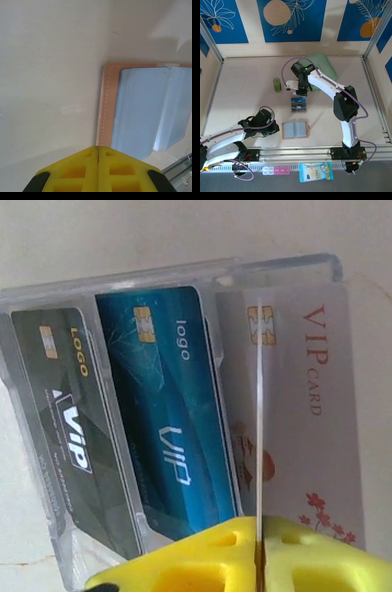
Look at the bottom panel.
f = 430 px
With depth held fixed, what translation aligns the gripper with the box @ column 170, row 274? Report lengths in m. A rough figure will do. Count right and up as positive.
Answer:
[-0.03, 0.04]
Give the depth of the box @ column 170, row 274 relative to the camera. Report lengths in m. A rough figure will do.
Answer:
0.16
